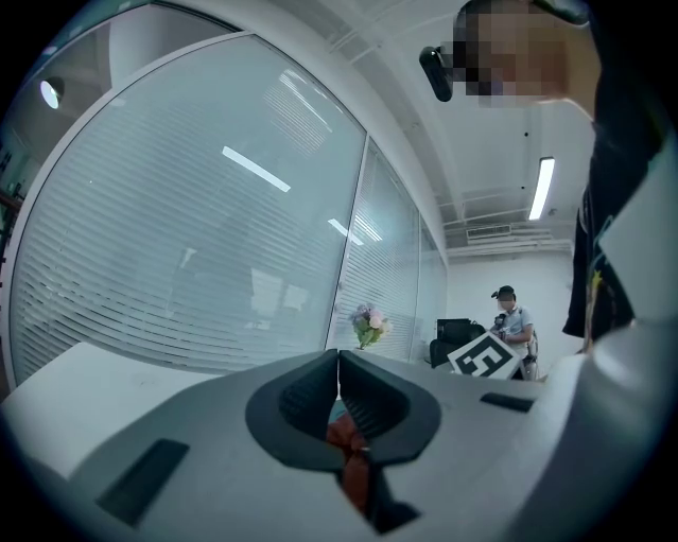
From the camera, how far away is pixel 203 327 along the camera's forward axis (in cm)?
33.9

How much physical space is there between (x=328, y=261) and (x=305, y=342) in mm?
341

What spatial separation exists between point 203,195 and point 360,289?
0.755 m

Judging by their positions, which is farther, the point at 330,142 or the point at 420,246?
the point at 420,246

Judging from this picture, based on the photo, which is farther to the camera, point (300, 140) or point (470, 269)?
point (470, 269)

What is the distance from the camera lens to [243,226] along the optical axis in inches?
17.22

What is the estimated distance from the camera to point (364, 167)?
934mm

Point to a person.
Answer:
[509, 316]

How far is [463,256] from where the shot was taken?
3.180 meters

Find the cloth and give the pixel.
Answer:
(345, 435)

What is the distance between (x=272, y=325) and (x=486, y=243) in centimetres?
409.7

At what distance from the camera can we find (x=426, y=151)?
200.3 centimetres

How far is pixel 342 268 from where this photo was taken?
28.80 inches

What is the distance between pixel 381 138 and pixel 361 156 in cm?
59.3

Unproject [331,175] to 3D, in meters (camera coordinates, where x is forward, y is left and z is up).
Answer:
(0.723, 0.037, 0.474)

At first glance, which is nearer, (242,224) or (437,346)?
(242,224)

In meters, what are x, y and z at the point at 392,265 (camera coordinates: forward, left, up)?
(1.123, -0.383, 0.038)

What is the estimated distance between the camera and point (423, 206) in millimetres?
2011

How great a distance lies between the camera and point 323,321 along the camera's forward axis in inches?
25.24
